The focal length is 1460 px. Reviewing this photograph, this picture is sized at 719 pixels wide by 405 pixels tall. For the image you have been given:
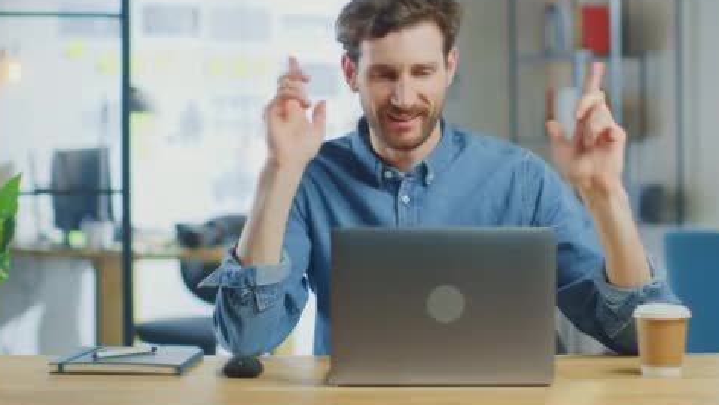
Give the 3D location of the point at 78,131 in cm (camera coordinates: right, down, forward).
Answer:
(-97, -24, 505)

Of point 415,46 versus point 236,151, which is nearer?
point 415,46

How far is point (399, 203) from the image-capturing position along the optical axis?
8.63 ft

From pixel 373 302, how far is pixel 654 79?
20.0 ft

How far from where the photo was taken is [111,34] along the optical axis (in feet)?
25.8

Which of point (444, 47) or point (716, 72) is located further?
point (716, 72)

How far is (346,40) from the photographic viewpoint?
2.68 meters

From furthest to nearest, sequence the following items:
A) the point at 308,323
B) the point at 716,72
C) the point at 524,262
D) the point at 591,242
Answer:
the point at 716,72
the point at 308,323
the point at 591,242
the point at 524,262

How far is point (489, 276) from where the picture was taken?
2104mm

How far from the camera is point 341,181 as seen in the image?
2.67 meters

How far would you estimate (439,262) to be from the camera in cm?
210

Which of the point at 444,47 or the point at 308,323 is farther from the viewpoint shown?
the point at 308,323

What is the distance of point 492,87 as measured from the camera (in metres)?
8.64

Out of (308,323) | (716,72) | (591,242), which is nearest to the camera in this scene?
(591,242)

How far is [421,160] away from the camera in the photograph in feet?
8.75

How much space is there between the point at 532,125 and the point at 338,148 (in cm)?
607

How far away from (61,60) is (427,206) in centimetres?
271

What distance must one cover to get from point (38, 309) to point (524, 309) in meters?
3.56

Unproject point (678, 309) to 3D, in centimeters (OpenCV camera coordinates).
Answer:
(49, 17, 225)

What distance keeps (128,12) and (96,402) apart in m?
2.17

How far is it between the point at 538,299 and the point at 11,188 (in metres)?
0.82

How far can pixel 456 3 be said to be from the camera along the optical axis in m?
2.70

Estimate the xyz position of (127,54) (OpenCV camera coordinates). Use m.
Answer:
(-0.64, -0.41, 4.01)
